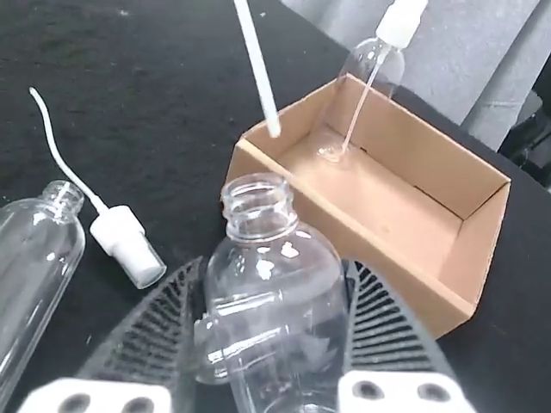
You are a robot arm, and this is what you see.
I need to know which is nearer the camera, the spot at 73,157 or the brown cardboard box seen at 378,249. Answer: the brown cardboard box seen at 378,249
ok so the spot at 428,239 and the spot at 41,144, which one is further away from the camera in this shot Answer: the spot at 428,239
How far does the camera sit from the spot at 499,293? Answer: 27.3cm
